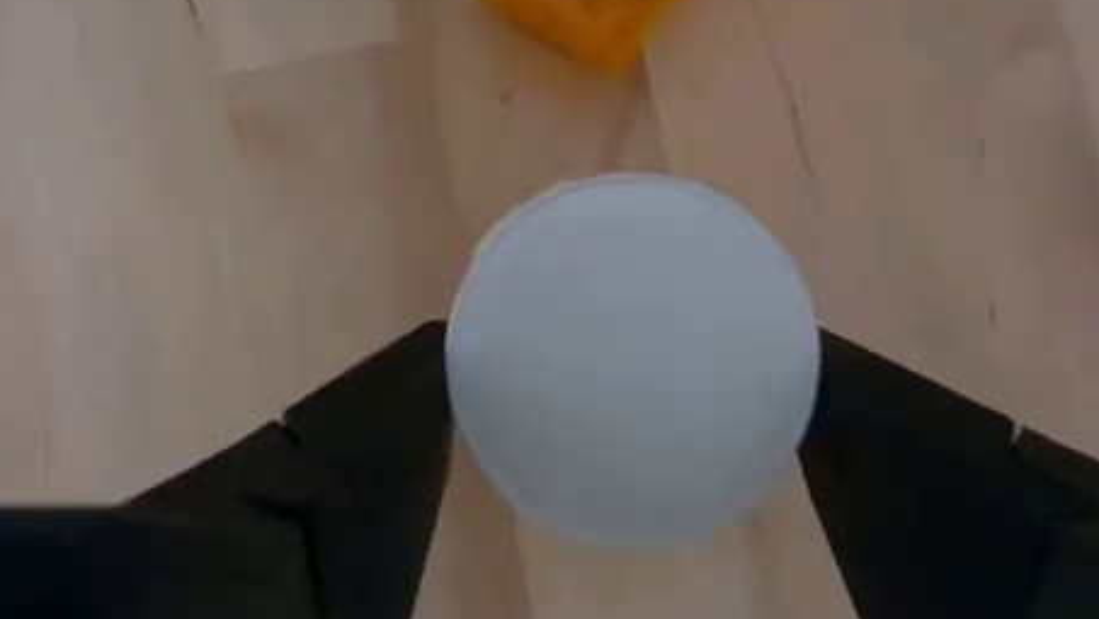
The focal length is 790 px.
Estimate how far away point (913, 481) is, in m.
0.076
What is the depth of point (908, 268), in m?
0.171
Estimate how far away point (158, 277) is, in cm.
17.4
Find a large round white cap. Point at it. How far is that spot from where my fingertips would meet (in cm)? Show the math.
Where the fingertips would meet: pixel (636, 371), depth ≈ 11.0 cm
Large round white cap: pixel (631, 345), depth ≈ 9.3 cm
Ahead = object depth - fingertip depth = 9.3 - 11.0 = -1.7 cm
Right of the fingertips ≈ -0.2 cm
Down from the fingertips ≈ -0.6 cm
Distance = √(ahead² + right² + down²) = √((-1.7)² + (-0.2)² + (-0.6)²) = 1.8 cm
